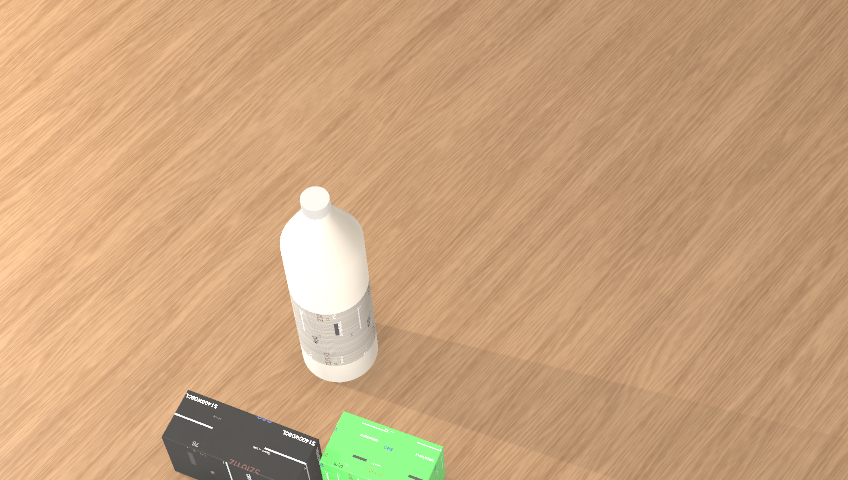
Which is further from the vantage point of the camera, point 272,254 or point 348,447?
point 272,254

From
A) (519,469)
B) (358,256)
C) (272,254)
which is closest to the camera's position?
(358,256)

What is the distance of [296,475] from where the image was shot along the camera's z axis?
5.620 ft

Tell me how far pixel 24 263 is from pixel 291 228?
1.515 feet

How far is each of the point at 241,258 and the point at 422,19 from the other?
0.428 meters

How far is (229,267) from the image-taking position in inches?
77.15

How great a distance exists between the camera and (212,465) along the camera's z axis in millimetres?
1752

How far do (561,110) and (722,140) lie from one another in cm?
20.5

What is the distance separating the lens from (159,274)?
6.424ft

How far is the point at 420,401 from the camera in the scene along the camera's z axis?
6.077 ft

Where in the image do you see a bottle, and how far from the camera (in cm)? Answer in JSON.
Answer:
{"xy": [329, 288], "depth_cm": 169.5}

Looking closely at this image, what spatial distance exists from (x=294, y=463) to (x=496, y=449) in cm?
23.8

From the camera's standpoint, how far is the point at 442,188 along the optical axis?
201.0 centimetres

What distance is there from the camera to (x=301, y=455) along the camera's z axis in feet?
5.660

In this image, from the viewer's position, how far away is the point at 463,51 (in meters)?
2.125

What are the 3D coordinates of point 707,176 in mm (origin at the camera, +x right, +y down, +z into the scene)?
(349, -78, 2004)

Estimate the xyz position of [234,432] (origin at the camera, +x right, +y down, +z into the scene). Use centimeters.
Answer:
(-20.3, 20.6, 174.3)

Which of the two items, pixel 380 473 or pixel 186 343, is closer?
pixel 380 473
